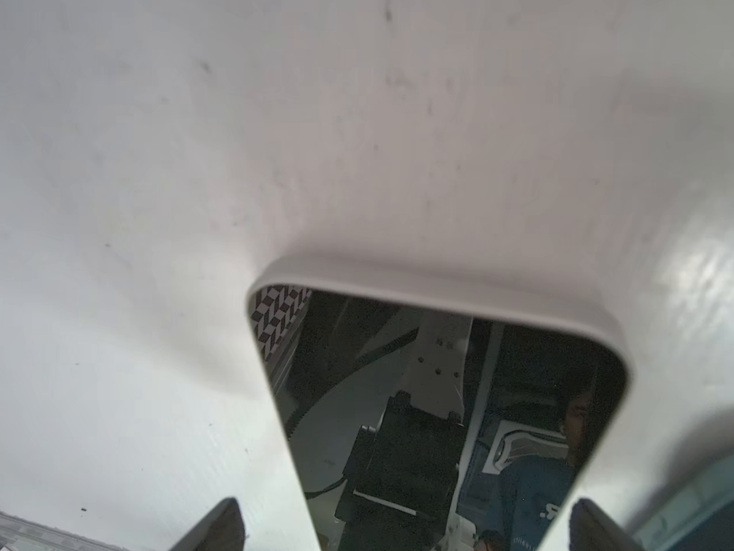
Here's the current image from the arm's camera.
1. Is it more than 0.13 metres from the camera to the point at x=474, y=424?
no
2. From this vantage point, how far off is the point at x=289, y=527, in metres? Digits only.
0.158
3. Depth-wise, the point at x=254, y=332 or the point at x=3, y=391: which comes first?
point at x=254, y=332
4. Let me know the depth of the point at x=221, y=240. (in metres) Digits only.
0.082
